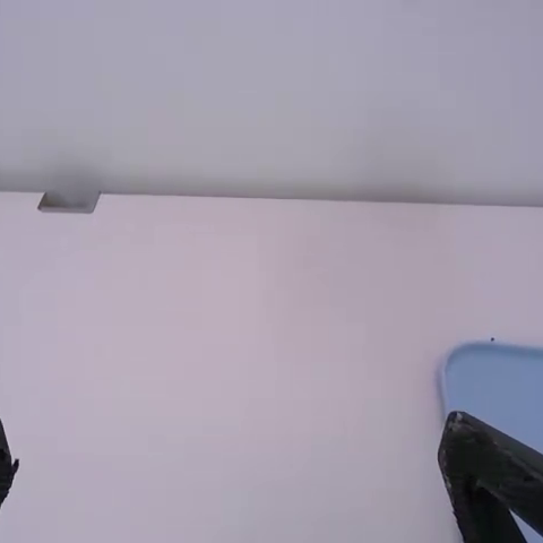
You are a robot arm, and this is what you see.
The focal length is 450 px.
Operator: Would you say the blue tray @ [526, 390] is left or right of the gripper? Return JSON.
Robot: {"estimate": "right"}
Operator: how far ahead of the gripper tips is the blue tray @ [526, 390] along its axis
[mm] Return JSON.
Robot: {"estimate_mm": 189}
